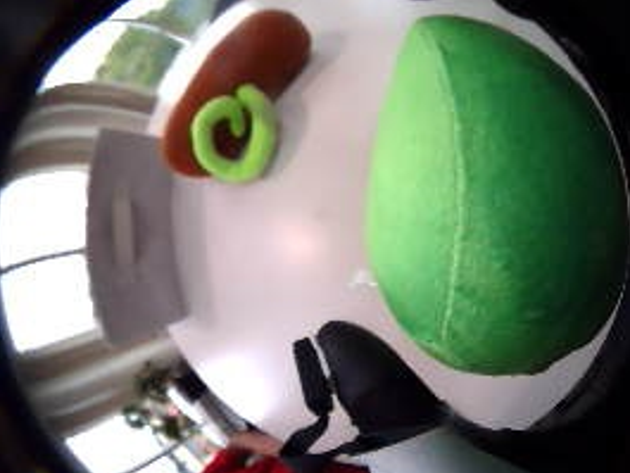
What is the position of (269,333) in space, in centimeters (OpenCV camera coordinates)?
(-4.3, 9.8, 16.7)

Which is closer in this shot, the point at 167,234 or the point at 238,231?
the point at 238,231

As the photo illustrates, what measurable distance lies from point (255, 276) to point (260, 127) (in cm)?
13.1

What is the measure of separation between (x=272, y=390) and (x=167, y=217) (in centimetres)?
29.8

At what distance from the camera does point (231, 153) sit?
15.7 centimetres

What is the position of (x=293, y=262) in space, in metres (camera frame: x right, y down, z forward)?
(-0.017, 0.021, 0.145)

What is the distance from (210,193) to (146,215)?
0.440 ft

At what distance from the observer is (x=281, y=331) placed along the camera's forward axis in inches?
6.25

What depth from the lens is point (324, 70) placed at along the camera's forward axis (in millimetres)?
115

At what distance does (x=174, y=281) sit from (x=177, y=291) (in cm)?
1.7

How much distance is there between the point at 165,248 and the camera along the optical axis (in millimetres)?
237

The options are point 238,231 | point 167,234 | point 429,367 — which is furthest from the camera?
point 167,234

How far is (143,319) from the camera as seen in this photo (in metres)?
0.191

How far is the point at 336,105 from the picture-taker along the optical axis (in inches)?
4.53

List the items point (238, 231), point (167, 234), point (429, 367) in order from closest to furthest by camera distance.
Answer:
point (429, 367) → point (238, 231) → point (167, 234)

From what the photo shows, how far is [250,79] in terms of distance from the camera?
4.40 inches

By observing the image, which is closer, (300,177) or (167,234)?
(300,177)

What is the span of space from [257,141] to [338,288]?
12.6 cm

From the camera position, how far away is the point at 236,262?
0.589ft

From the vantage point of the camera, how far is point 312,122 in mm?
125

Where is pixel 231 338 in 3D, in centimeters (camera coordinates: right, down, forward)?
(-10.3, 13.2, 20.1)

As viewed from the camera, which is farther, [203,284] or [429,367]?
[203,284]

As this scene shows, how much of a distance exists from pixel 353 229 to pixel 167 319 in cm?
31.3
